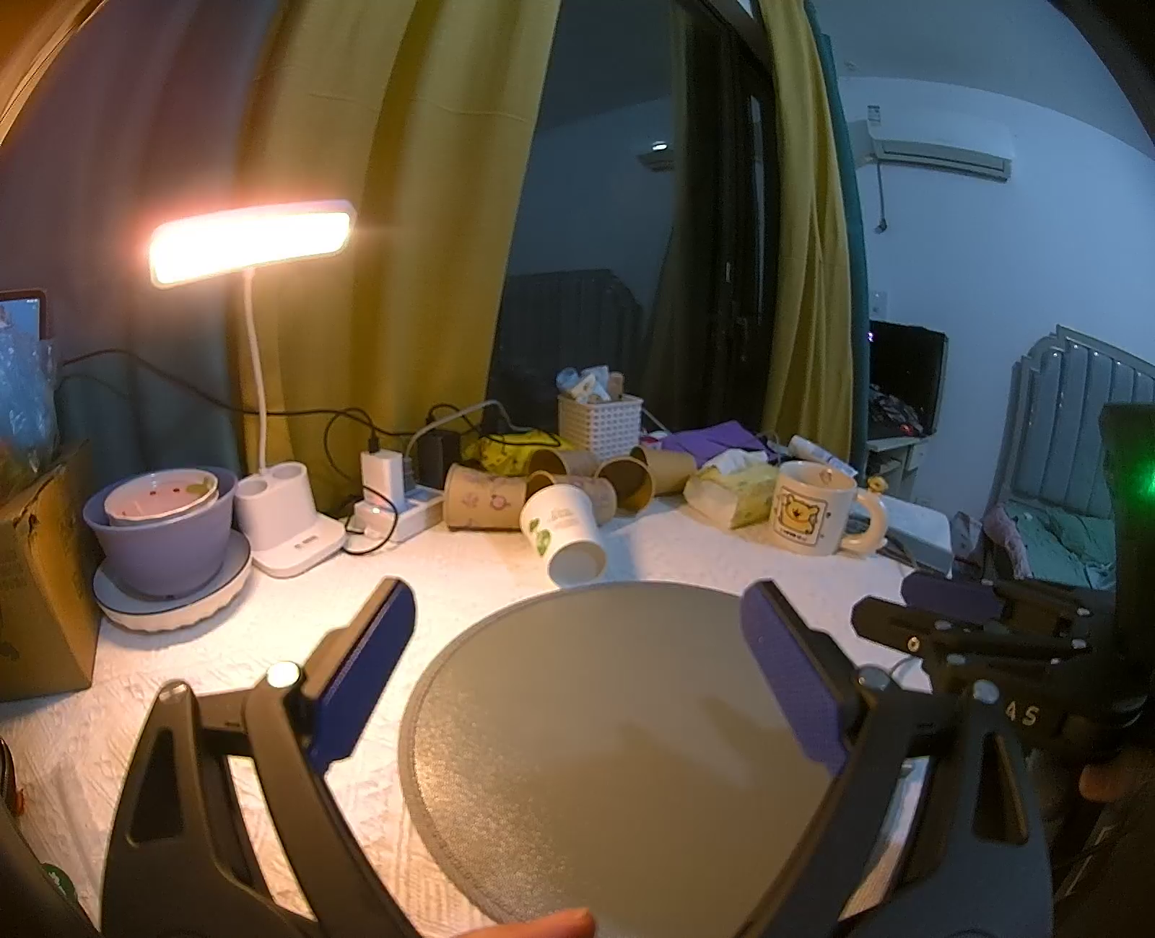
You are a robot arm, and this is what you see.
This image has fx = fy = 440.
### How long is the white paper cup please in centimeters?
9.9 cm

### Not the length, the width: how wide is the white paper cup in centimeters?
6.2 cm

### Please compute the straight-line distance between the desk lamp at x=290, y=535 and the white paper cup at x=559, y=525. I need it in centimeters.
27.7 cm

